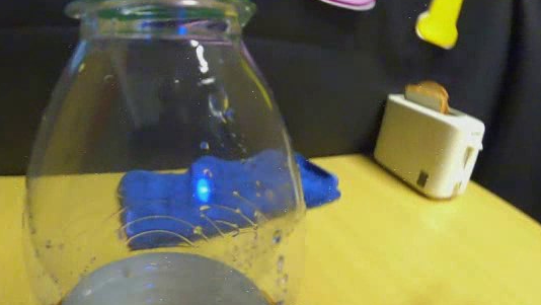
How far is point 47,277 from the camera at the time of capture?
6.5 centimetres

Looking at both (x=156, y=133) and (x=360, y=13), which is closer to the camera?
(x=156, y=133)

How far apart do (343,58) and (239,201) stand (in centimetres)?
49.2

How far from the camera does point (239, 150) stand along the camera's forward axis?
0.077m

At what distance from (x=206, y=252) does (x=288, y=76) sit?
435mm

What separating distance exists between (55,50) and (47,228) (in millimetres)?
333

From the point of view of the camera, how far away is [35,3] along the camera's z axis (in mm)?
252

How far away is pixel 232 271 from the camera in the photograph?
0.079 metres

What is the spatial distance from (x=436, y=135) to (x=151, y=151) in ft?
1.722

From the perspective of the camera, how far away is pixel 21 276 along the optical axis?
0.210 metres

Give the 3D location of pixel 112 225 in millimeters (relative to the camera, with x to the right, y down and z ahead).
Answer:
(-35, 19, 65)

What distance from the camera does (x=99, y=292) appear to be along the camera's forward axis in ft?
0.215

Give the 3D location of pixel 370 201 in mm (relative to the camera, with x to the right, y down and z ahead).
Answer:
(164, 85, 498)

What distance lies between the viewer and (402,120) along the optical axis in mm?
558

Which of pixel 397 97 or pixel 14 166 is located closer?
pixel 14 166

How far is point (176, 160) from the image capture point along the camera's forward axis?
2.77 inches

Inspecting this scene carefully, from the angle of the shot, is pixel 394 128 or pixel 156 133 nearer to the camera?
pixel 156 133
